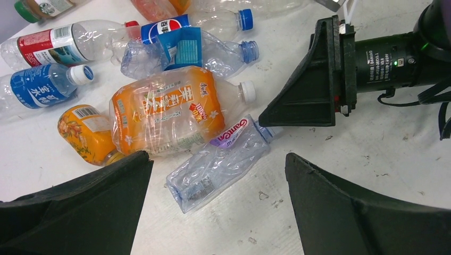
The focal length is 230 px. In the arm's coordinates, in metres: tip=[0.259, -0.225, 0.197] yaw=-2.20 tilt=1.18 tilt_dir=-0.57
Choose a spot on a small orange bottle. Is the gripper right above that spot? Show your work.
Small orange bottle: at (83, 126)
Spot straight below the gripper: (241, 180)
Offset right in the image ≈ -0.217 m
Offset up in the image ≈ 0.070 m
Image right, in the arm's axes = (cos(yaw), sin(yaw)) = (cos(-2.20), sin(-2.20)) = (-0.589, -0.808)
Image up, in the arm's axes = (-sin(yaw), cos(yaw)) = (0.808, -0.589)
Move = offset right * image right + offset up * image up = -0.217 * (-0.589, -0.808) + 0.070 * (0.808, -0.589) = (0.184, 0.134) m
New position = tip + move = (0.259, -0.225) + (0.184, 0.134) = (0.443, -0.091) m
Length of the move = sqrt(0.184^2 + 0.134^2) = 0.228 m
Lined up (within 0.02 m)? 0.228 >= 0.02, so no
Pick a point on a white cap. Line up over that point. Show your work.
White cap: at (82, 74)
Spot straight below the gripper: (241, 180)
Offset right in the image ≈ -0.255 m
Offset up in the image ≈ 0.167 m
Image right, in the arm's axes = (cos(yaw), sin(yaw)) = (cos(-2.20), sin(-2.20)) = (-0.589, -0.808)
Image up, in the arm's axes = (-sin(yaw), cos(yaw)) = (0.808, -0.589)
Move = offset right * image right + offset up * image up = -0.255 * (-0.589, -0.808) + 0.167 * (0.808, -0.589) = (0.285, 0.108) m
New position = tip + move = (0.259, -0.225) + (0.285, 0.108) = (0.544, -0.117) m
Length of the move = sqrt(0.285^2 + 0.108^2) = 0.305 m
Lined up to begin with (within 0.02 m)? 0.305 >= 0.02, so no
